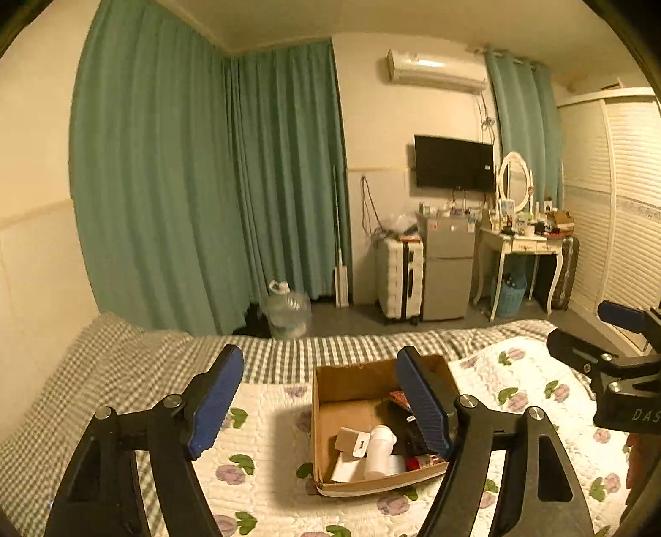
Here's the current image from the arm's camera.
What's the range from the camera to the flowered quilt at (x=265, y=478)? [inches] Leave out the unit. 11.4
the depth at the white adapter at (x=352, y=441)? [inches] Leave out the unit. 12.5
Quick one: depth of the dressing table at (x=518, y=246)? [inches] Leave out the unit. 62.6
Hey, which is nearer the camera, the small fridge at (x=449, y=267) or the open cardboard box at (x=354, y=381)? open cardboard box
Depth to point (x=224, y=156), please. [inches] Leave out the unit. 71.3
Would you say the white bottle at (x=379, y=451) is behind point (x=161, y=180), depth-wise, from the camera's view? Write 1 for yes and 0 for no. 0
